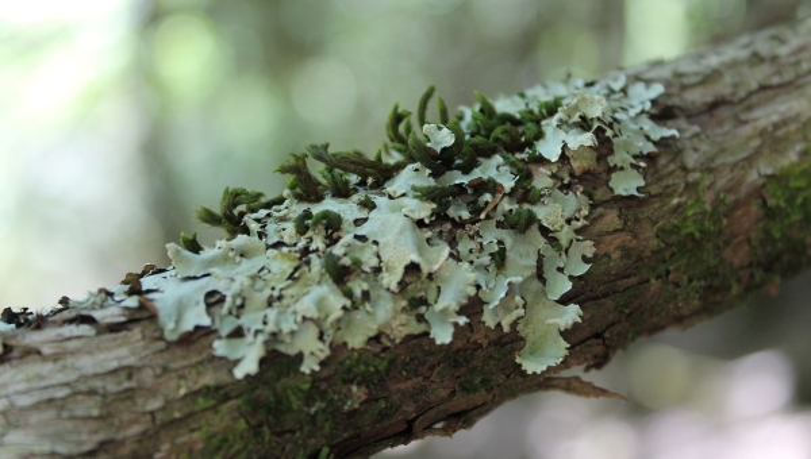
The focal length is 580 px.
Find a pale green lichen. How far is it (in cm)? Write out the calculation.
Pixel: (398, 238)
Endpoints: (73, 303), (668, 135)
Apparent size = sqrt((668 - 73)^2 + (303 - 135)^2) = 618 px
Physical size ≈ 10.0 cm
Distance = focal length * physical size / apparent size = 580 * 10.0 / 618 = 9.4 cm
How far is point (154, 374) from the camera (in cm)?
7.8
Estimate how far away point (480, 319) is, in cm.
9.0
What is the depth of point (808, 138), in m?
0.128
